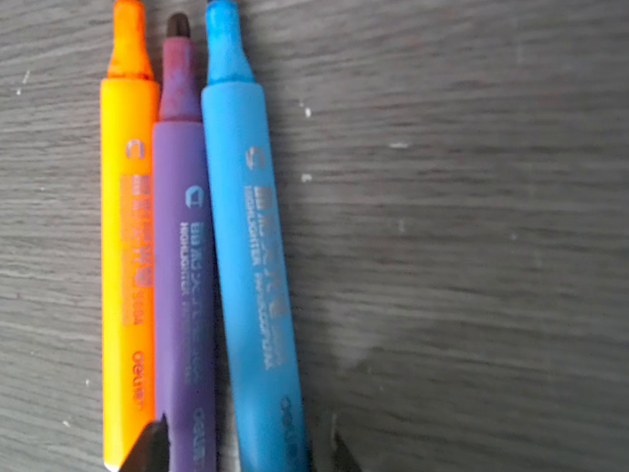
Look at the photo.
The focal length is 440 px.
What depth does the camera see the purple pen at column 185, row 306 at? I need it in centimeters.
=> About 10.1 cm.
From the camera's point of view, is the point at column 90, row 272 or the blue pen at column 256, row 306 farther away?
=> The point at column 90, row 272.
Measure the point at column 377, row 222 to the blue pen at column 256, row 306, straight line. I need it in centimeters.
=> About 3.2 cm.
Give me the direct distance from the orange pen at column 128, row 274 to the point at column 26, row 15. I need it in centimeters.
=> About 9.0 cm.
